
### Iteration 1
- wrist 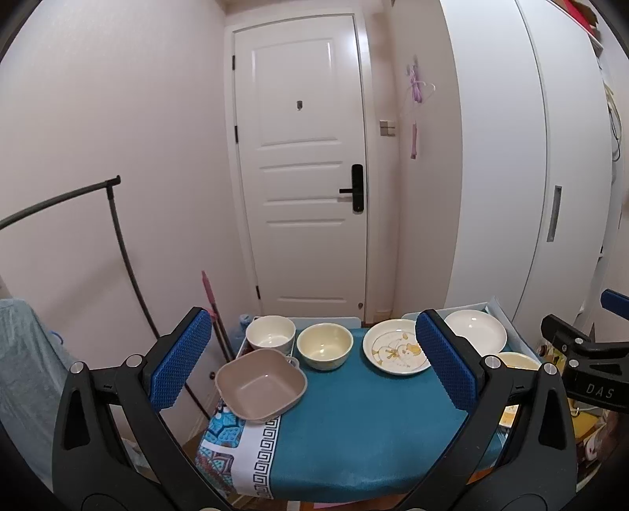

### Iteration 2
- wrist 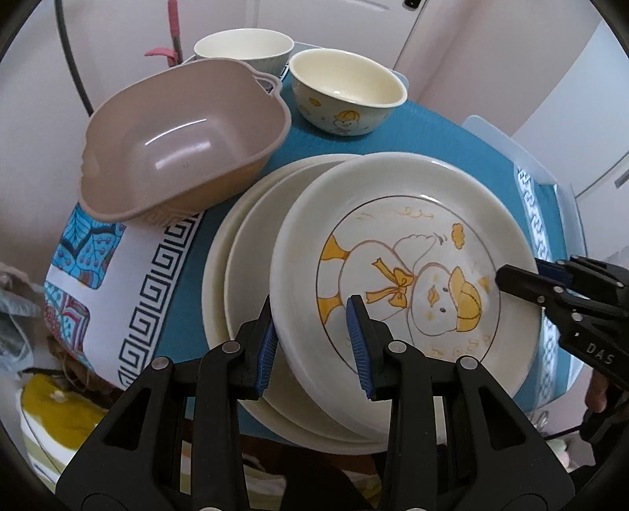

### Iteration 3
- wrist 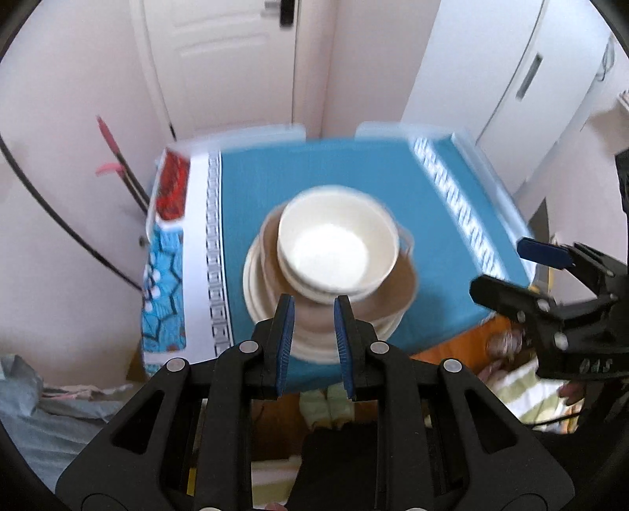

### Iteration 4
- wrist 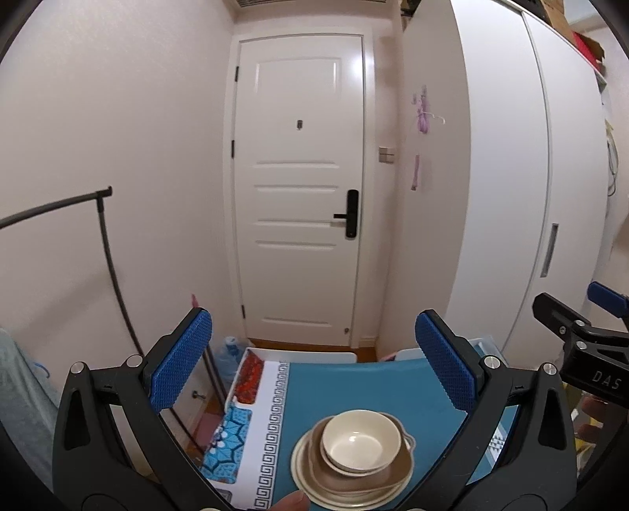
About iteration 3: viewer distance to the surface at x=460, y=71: 40.3 centimeters
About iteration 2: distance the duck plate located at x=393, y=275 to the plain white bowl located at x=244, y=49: 34.1 centimeters
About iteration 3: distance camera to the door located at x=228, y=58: 79.2 centimeters
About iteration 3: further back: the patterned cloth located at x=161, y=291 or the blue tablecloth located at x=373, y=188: the blue tablecloth
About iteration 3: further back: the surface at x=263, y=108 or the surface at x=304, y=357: the surface at x=263, y=108
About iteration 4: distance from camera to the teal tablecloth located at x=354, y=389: 48.2 centimeters
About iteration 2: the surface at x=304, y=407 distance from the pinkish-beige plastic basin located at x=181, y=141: 25.1 centimeters
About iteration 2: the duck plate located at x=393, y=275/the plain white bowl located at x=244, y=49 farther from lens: the plain white bowl
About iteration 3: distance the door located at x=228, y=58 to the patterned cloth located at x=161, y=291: 104.3 centimeters
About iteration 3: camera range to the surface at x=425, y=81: 44.3 centimeters
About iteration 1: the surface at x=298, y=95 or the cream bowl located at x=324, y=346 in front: the cream bowl located at x=324, y=346
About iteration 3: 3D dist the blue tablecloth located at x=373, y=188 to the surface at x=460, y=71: 42.9 centimeters
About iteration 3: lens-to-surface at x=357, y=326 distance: 9.3 centimeters
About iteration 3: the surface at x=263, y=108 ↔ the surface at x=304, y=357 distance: 121.5 centimeters
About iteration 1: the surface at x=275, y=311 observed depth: 153.5 centimeters
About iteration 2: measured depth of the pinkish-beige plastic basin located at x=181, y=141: 20.3 centimeters
